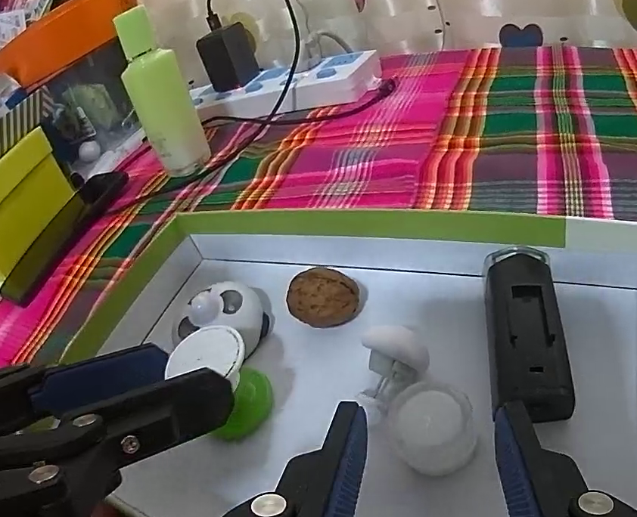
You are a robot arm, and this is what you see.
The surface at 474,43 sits 43.8 cm from the camera.
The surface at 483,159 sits 25.8 cm from the camera.
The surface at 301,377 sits 18.4 cm from the camera.
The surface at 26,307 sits 33.6 cm from the camera.
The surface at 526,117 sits 28.7 cm from the camera.
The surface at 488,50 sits 41.1 cm from the camera.
